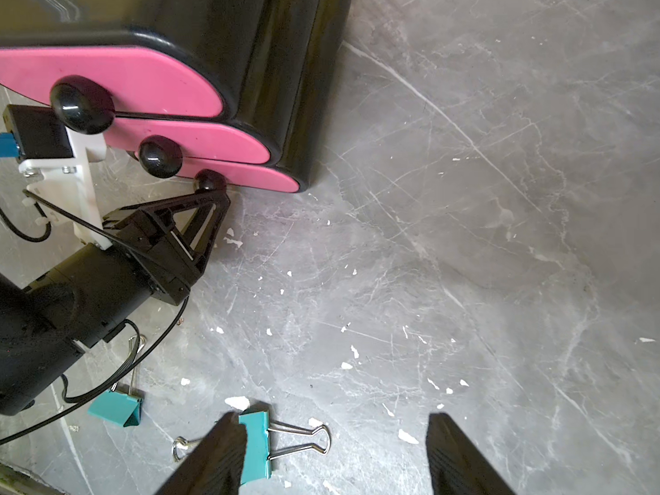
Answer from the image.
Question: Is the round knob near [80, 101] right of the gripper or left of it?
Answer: left

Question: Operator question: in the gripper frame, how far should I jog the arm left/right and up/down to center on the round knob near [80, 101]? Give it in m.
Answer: 0.146 m to the left, 0.085 m up

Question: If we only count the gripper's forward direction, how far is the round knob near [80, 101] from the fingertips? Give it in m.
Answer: 0.130 m

